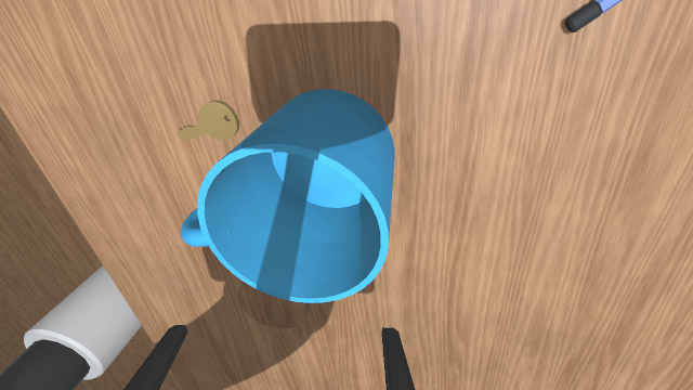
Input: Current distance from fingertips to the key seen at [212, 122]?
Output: approximately 5.2in
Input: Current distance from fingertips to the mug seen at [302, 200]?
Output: approximately 4.0in
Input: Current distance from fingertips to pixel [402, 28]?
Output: approximately 5.8in
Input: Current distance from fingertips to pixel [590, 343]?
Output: approximately 10.0in
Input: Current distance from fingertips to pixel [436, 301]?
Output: approximately 6.3in
